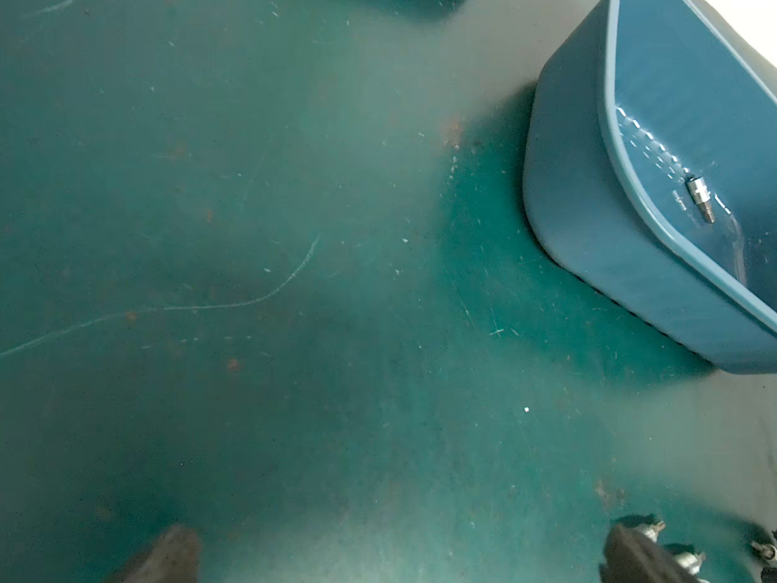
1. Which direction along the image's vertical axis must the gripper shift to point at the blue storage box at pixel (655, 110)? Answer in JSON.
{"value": "up"}
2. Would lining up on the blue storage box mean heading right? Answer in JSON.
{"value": true}
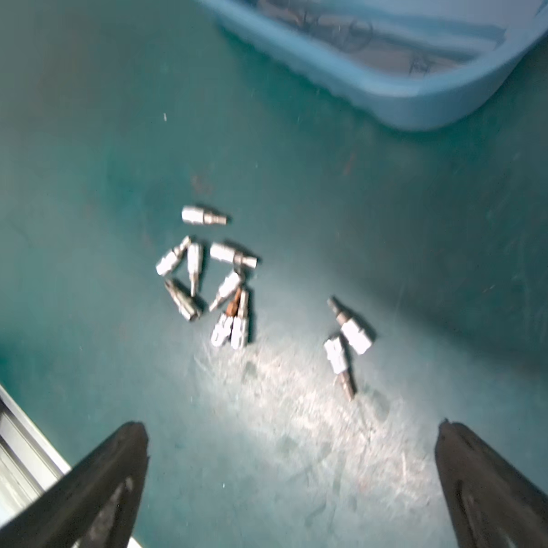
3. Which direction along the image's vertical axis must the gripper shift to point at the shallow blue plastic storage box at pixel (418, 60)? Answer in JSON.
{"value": "up"}
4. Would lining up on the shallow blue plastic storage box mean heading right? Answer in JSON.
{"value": true}
